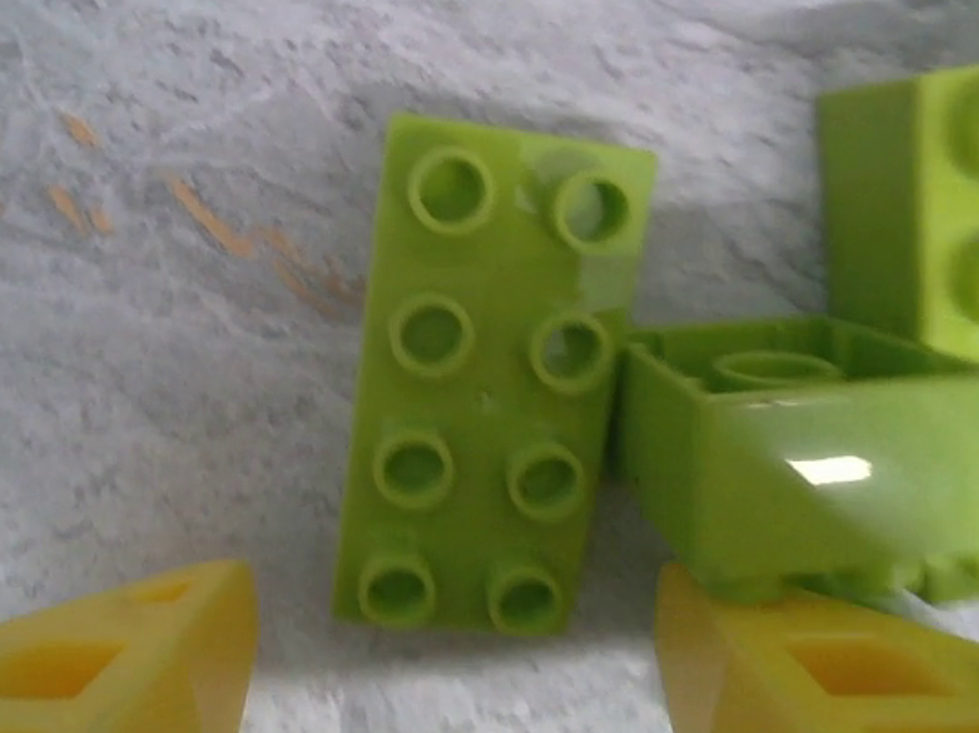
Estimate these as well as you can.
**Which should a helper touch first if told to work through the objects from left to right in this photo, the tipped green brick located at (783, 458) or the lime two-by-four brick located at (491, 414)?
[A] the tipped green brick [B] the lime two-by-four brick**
[B] the lime two-by-four brick

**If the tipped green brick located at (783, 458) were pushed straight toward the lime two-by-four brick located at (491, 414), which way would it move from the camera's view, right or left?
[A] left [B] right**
[A] left

